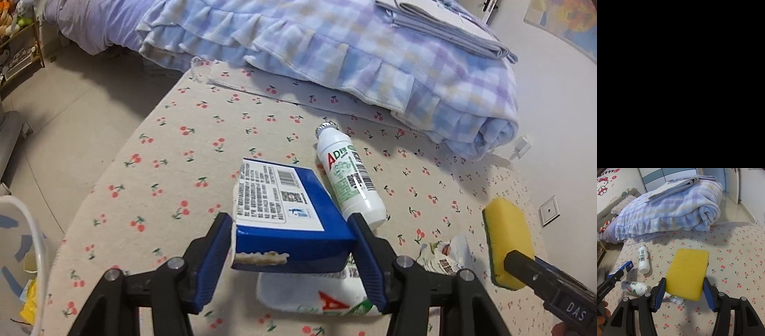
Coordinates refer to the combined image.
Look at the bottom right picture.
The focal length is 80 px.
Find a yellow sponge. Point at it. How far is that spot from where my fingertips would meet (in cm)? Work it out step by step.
Where the fingertips would meet: pixel (685, 280), depth: about 12.9 cm
Yellow sponge: pixel (688, 274), depth: about 11.6 cm
Ahead = object depth - fingertip depth = 11.6 - 12.9 = -1.3 cm
Right of the fingertips: about 0.4 cm
Down from the fingertips: about -1.4 cm
Straight-line distance = sqrt(ahead^2 + right^2 + down^2) = sqrt((-1.3)^2 + 0.4^2 + (-1.4)^2) = 2.0 cm
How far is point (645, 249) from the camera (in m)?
0.259
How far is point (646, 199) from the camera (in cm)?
26.3
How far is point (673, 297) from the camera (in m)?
0.160
